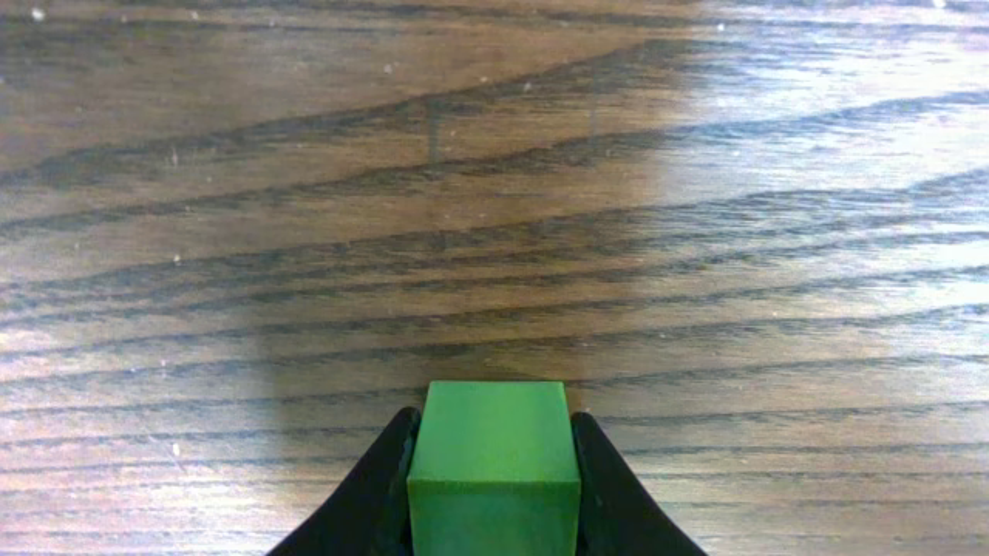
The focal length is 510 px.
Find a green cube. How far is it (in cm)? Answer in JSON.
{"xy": [492, 476], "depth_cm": 7.6}
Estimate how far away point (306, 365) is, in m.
0.099
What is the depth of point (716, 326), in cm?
9.1
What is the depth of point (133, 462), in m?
0.111
